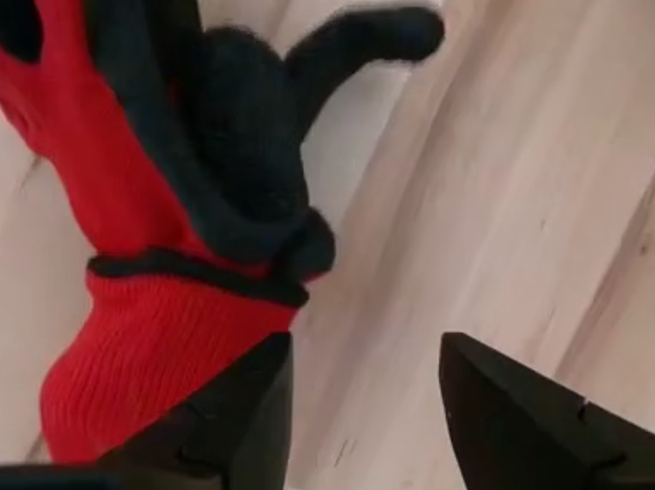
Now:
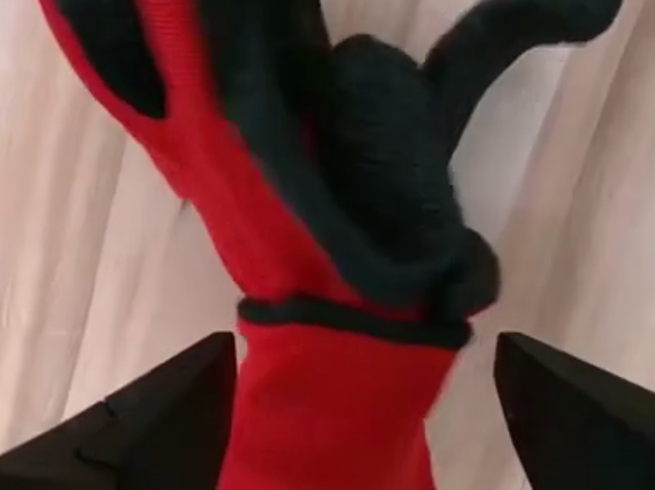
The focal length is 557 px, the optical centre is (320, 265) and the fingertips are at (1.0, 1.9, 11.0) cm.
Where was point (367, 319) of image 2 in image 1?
[219, 274]
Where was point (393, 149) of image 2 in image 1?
[253, 125]
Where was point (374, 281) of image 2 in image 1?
[229, 237]
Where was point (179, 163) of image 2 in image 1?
[42, 111]
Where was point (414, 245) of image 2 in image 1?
[265, 209]
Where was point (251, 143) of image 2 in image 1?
[122, 98]
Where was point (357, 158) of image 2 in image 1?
[219, 129]
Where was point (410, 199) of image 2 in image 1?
[265, 170]
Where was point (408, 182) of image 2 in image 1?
[265, 155]
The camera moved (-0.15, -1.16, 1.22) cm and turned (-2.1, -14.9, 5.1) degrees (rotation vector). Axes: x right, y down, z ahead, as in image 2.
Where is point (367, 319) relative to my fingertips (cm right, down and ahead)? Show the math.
Match in image 1: (219, 274)
Lens distortion: small
Without the rotation = (219, 274) rotated by (2.1, 14.9, -5.1) degrees = (365, 256)
Parallax in y = 256 - 319 = -63 px
Pixels from centre = 256 - 265 = -9 px
Depth = (focal length · move down - pixels from centre · move ahead) / parallax = (557 · (-1.16) - (-9) · 1.22) / (-63) = (-646.12 - (-10.98)) / (-63) = -635.14 / (-63) = 10.1 cm
Right of the camera = (x - centre x) · depth / focal length = (367 - 320) · 10.1 / 557 = 0.9 cm
Down from the camera = (y - centre y) · depth / focal length = (319 - 265) · 10.1 / 557 = 1.0 cm
Offset = (right, down, depth) - fingertips = (0.9, 1.0, 10.1) - (1.0, 1.9, 11.0) = (-0.1, -0.9, -0.9) cm
Between the fingers? maybe
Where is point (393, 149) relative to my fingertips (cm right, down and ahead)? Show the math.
Match in image 1: (253, 125)
Lens distortion: small
Without the rotation = (253, 125) rotated by (2.1, 14.9, -5.1) degrees = (385, 103)
Parallax in y = 103 - 149 = -46 px
Pixels from centre = 103 - 265 = -162 px
Depth = (focal length · move down - pixels from centre · move ahead) / parallax = (557 · (-1.16) - (-162) · 1.22) / (-46) = (-646.12 - (-197.64)) / (-46) = -448.48 / (-46) = 9.7 cm
Right of the camera = (x - centre x) · depth / focal length = (393 - 320) · 9.7 / 557 = 1.3 cm
Down from the camera = (y - centre y) · depth / focal length = (149 - 265) · 9.7 / 557 = -2.0 cm
Offset = (right, down, depth) - fingertips = (1.3, -2.0, 9.7) - (1.0, 1.9, 11.0) = (0.3, -3.9, -1.3) cm
Between the fingers? no
